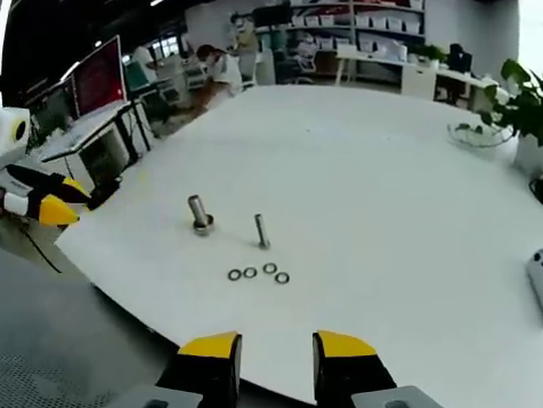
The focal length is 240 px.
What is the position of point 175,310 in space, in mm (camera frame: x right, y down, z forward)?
(-127, 138, 278)

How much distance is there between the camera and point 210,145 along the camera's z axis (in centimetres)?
65.6

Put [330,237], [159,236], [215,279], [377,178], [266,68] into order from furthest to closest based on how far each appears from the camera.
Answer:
[266,68] > [377,178] > [159,236] > [330,237] > [215,279]

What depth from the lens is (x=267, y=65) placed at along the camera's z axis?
3.805 metres

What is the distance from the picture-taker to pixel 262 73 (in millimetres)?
3872

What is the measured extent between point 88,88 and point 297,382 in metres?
1.088

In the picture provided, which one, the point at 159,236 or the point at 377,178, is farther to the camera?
the point at 377,178

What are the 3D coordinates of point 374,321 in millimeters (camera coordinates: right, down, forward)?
(120, 131, 235)

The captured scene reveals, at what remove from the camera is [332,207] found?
1.290ft

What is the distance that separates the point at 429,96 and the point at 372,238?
9.615 ft

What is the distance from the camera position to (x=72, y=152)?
1.582 feet

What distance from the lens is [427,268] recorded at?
276 millimetres

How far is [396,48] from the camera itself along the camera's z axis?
7.998ft

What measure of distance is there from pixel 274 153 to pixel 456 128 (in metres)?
0.544

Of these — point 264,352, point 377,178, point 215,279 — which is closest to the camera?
point 264,352

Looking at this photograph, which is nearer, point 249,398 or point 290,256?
point 249,398

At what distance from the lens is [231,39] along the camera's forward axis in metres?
3.898

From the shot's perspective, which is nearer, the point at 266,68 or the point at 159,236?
the point at 159,236

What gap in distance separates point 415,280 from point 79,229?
27.50 inches

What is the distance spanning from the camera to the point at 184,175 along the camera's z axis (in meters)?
0.550

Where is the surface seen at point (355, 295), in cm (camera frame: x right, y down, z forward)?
(10.3, 10.9, 26.6)

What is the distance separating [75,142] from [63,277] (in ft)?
1.289

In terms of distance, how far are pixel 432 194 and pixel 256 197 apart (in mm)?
340
